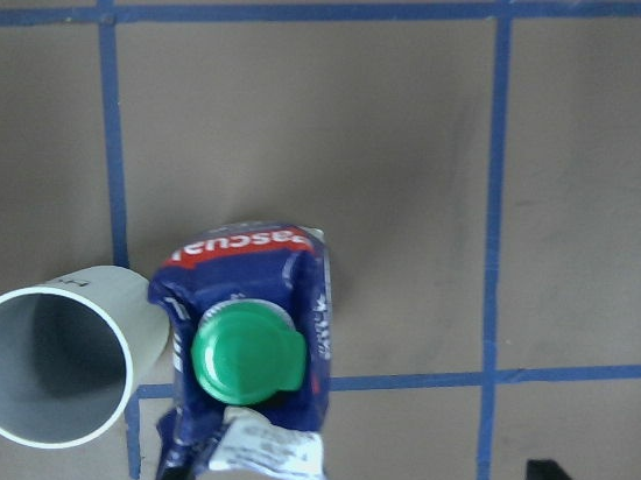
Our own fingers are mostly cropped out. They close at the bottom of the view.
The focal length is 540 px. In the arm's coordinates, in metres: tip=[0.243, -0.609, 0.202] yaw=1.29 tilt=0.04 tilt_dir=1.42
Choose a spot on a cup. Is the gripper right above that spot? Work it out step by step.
Cup: pixel (54, 355)
Where the gripper would land: (323, 333)
Gap right in the image ≈ -0.172 m
Gap up in the image ≈ -0.007 m
Image right, in the arm's axes = (cos(yaw), sin(yaw)) = (cos(1.29), sin(1.29)) = (0.277, 0.961)
Image up, in the arm's axes = (-sin(yaw), cos(yaw)) = (-0.961, 0.277)
Move = gap right * image right + gap up * image up = -0.172 * (0.277, 0.961) + (-0.007) * (-0.961, 0.277) = (-0.041, -0.167) m
Goal = tip + move = (0.243, -0.609) + (-0.041, -0.167) = (0.202, -0.776) m
Distance to move = sqrt((-0.041)^2 + (-0.167)^2) = 0.172 m
Lined up (within 0.02 m)? 0.172 >= 0.02, so no
